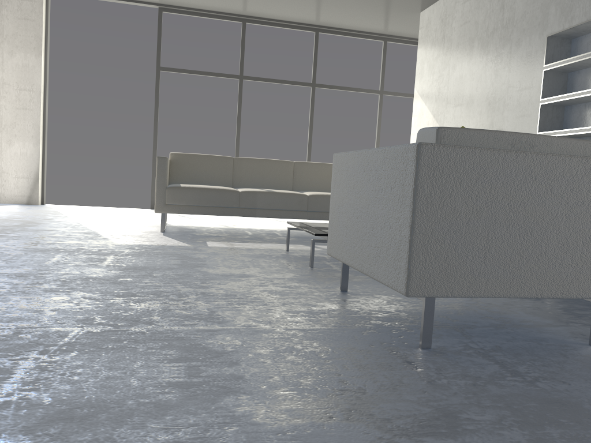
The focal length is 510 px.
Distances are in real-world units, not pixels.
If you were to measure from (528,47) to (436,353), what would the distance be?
3438 millimetres

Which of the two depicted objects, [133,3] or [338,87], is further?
[338,87]

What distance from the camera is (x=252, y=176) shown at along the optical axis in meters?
4.72

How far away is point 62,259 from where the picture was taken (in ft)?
8.40

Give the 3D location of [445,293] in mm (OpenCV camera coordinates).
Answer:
(431, 207, 1472)

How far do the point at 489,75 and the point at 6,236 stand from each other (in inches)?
159

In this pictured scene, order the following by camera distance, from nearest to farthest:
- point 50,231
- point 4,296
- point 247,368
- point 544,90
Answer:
1. point 247,368
2. point 4,296
3. point 50,231
4. point 544,90

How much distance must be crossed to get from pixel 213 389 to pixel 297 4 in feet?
18.3

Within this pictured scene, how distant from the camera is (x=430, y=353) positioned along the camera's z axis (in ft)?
4.76

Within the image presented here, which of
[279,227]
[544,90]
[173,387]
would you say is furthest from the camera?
[279,227]

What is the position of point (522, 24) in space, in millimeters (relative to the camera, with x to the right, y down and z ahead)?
(1833, -1595, 4141)

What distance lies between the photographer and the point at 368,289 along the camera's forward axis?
2.29 m

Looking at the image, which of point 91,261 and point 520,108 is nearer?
point 91,261

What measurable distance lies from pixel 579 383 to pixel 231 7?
589 centimetres

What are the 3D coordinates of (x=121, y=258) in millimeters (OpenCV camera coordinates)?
(-918, 196, 2700)

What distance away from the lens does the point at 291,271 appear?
264 cm

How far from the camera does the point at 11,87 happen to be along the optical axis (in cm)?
581

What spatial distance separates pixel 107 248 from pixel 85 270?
73cm

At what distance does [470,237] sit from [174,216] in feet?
14.7

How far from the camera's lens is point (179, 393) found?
1.09m

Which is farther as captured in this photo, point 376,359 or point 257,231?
point 257,231

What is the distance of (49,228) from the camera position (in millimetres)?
3837

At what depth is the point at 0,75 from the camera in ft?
18.9
